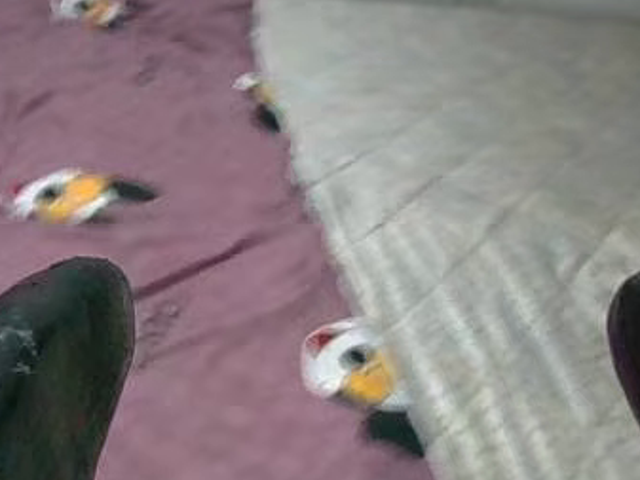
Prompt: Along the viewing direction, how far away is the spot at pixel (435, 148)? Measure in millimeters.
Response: 956 mm.

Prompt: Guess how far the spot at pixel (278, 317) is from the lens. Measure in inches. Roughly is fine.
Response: The depth is 24 in.

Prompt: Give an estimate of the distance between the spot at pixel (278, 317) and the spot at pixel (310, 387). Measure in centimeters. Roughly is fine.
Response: I'd say 7 cm.

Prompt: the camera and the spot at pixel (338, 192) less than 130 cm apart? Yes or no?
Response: Yes

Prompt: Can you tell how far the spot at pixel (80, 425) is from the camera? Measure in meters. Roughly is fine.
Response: The depth is 0.09 m.

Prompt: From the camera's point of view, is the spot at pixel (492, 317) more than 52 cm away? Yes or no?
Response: Yes

